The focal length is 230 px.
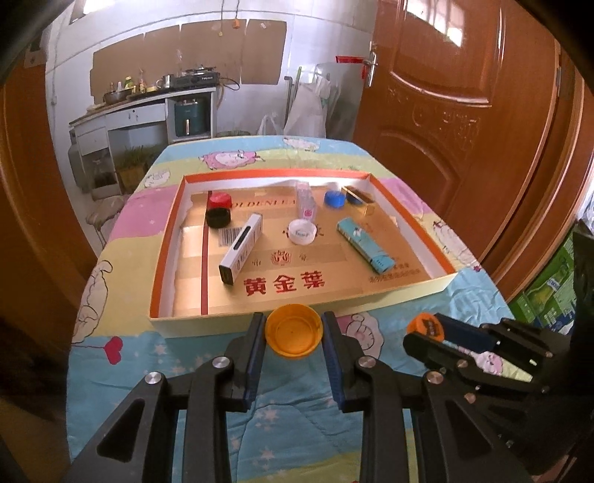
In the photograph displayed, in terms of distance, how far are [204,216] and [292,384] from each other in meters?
0.217

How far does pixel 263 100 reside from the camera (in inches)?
62.87

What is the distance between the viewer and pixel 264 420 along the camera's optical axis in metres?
0.129

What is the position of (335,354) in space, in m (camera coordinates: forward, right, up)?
(0.086, 0.016, -0.038)

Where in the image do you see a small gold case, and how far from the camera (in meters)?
[358, 196], 0.306 meters

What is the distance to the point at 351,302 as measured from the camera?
0.178 metres

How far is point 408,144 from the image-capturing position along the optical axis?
0.673 metres

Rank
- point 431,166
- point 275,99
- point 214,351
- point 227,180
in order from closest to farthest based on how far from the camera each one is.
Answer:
point 214,351 < point 227,180 < point 431,166 < point 275,99

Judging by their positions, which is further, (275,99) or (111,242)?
(275,99)

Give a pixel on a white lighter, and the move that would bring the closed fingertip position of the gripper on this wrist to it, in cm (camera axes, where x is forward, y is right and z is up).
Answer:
(241, 253), offset (7.4, -4.8, 4.1)

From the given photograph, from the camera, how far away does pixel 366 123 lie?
86.8 cm

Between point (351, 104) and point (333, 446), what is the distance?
171.1cm

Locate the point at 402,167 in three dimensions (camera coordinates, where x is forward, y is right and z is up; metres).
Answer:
(0.728, 0.400, 0.342)

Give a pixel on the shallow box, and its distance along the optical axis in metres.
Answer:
(408,286), 0.189 metres

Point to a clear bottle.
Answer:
(306, 204)

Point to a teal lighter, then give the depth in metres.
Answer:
(366,245), 0.246 metres

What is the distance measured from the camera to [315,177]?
33.7cm

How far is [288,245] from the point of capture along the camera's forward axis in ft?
0.806

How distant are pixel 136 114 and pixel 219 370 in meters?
1.735

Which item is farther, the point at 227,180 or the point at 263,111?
the point at 263,111

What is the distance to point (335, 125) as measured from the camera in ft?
4.694

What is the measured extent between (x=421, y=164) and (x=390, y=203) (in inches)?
19.53

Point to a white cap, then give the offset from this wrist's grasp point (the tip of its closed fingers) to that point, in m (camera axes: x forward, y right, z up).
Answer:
(303,231), offset (0.115, 0.009, 0.065)
